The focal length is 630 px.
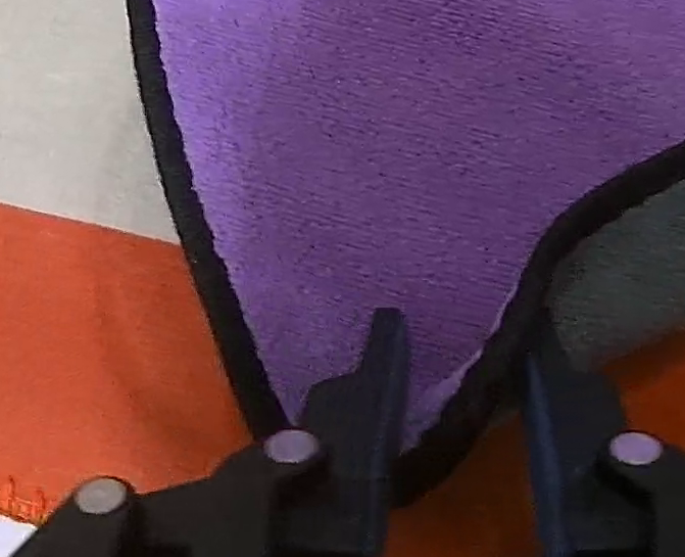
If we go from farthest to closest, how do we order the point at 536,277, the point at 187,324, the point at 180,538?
the point at 187,324, the point at 536,277, the point at 180,538

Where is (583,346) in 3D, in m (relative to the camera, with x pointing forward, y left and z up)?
(0.133, -0.053, -0.016)

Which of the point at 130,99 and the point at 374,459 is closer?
the point at 374,459

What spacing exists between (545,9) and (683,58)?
0.04m

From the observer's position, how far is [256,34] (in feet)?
0.45

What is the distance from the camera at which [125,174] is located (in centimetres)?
14.3

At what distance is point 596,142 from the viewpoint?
0.449 feet

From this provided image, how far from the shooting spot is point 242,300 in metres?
0.14

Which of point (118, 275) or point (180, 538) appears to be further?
point (118, 275)

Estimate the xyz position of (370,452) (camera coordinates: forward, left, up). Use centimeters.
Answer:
(8.6, -0.3, -2.4)

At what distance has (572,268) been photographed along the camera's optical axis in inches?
5.18

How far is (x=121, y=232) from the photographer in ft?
0.47

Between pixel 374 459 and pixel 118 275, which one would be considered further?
pixel 118 275

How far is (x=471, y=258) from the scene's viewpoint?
0.449 ft

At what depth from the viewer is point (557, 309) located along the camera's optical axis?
13.1cm

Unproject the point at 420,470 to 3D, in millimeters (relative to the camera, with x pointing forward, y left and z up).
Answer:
(112, -13, -36)

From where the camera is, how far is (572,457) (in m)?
0.08

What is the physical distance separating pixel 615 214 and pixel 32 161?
141 millimetres

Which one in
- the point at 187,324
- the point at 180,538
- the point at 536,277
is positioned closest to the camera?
the point at 180,538

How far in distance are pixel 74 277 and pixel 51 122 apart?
0.127 ft

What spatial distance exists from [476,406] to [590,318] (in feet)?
0.14

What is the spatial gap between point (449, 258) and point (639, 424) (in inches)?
2.51

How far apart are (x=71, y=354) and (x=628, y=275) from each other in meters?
0.13
